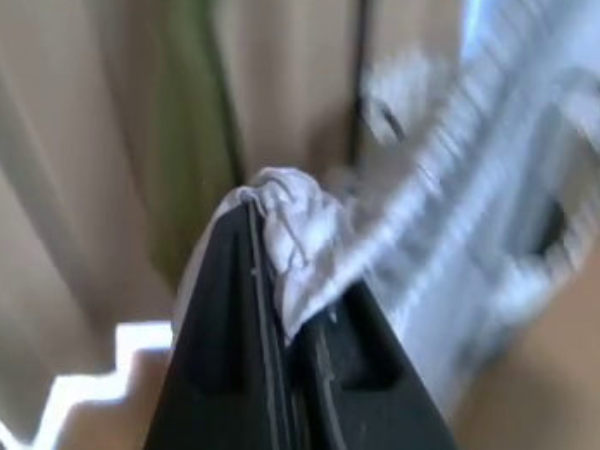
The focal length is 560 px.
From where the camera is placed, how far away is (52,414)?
0.947 meters

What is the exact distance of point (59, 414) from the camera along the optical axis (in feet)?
3.151

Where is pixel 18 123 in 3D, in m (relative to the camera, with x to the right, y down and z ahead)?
(-0.338, -0.123, 0.639)

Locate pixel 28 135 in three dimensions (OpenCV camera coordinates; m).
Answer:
(-0.334, -0.111, 0.656)

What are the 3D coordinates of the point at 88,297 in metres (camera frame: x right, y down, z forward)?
(-0.343, 0.117, 0.869)

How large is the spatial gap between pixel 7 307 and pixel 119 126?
307 millimetres

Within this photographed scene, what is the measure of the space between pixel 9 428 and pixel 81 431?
0.137 meters

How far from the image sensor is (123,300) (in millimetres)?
933

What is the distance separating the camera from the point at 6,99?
24.16 inches

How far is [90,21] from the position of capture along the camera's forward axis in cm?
65.0

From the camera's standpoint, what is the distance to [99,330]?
0.924 metres

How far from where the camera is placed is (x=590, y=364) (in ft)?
3.713

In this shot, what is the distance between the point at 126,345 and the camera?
1.008 meters

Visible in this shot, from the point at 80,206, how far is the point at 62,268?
0.340 feet

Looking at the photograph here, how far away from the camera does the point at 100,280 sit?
0.870m
